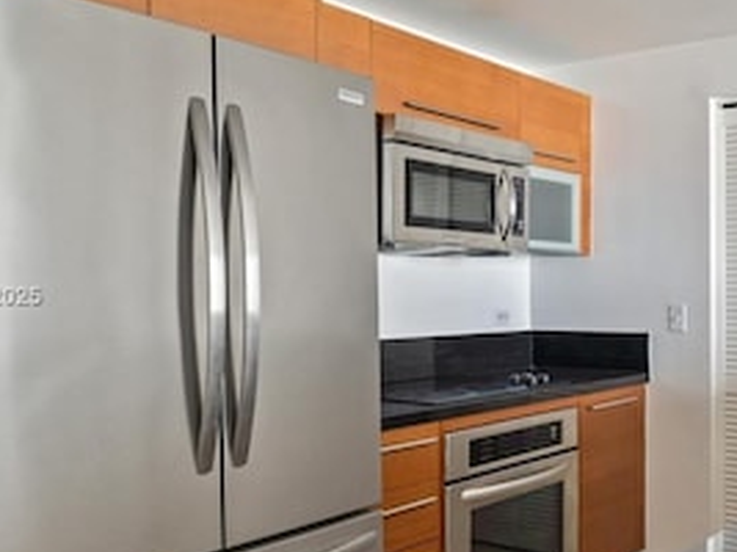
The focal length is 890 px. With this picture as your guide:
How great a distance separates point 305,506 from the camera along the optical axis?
6.62ft

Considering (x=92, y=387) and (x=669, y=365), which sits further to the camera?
(x=669, y=365)

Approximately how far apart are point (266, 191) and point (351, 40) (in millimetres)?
939

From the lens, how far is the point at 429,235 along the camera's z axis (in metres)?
2.87

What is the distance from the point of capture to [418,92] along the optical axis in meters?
2.99

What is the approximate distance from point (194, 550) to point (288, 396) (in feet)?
1.17

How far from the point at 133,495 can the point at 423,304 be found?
1.98 metres

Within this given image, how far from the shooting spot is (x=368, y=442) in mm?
2170

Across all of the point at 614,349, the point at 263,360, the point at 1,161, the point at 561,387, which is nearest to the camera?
the point at 1,161

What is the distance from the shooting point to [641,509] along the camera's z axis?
3.64 m

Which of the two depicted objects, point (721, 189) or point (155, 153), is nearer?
point (155, 153)

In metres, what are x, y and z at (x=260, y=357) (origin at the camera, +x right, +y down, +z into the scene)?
(-0.21, 0.17, 1.94)

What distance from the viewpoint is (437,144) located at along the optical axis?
2.92 m

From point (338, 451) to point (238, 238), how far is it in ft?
1.79

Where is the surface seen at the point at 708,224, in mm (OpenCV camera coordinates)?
(1410, -215, 3510)

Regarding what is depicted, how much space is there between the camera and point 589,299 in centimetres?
389

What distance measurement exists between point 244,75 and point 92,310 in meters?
0.58

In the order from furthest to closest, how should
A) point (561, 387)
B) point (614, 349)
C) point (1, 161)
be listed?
1. point (614, 349)
2. point (561, 387)
3. point (1, 161)

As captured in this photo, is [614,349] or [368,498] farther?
[614,349]

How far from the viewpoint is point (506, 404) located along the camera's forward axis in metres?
2.92

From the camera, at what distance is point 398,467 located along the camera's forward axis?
257 cm

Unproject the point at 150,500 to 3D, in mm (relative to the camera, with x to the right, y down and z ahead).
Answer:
(-387, 421, 1778)

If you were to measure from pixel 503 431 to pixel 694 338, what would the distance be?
3.74 ft
